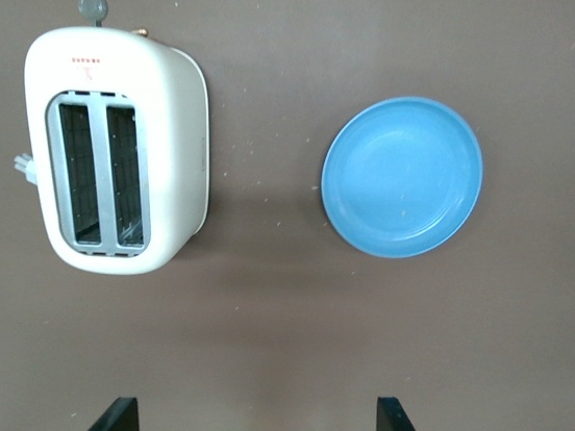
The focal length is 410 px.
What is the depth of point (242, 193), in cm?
53.0
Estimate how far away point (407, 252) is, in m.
0.534
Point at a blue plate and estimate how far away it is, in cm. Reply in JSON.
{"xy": [400, 186], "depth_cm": 52.0}
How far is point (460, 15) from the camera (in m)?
0.459
